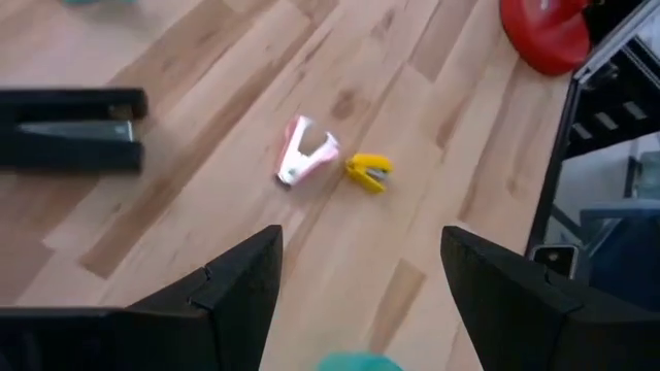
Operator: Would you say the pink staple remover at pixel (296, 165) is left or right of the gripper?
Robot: Left, no doubt.
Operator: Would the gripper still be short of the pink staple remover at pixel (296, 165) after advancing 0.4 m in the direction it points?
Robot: no
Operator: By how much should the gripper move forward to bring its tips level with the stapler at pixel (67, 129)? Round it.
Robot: Estimated 11 cm.
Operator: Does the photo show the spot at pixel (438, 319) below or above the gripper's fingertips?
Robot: In the photo, the spot at pixel (438, 319) is below the gripper's fingertips.
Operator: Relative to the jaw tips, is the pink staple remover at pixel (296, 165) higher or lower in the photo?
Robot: In the photo, the pink staple remover at pixel (296, 165) appears higher than the jaw tips.
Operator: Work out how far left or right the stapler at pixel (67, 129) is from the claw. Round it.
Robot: Roughly 17 cm to the left for the stapler at pixel (67, 129).
